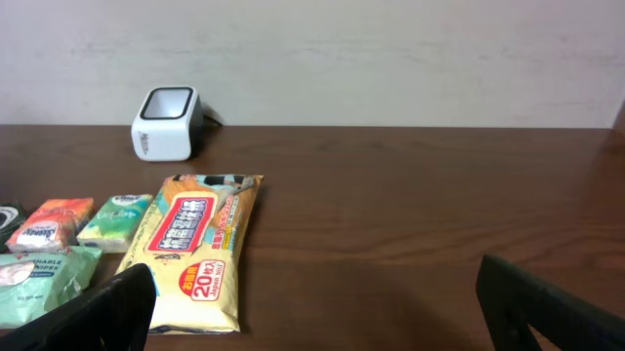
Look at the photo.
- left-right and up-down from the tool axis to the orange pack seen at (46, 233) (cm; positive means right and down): -27, 11
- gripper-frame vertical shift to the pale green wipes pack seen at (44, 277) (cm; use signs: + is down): 11
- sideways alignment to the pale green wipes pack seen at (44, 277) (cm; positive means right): -22
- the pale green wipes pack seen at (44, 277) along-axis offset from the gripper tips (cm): 13
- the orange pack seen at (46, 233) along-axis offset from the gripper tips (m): 0.19
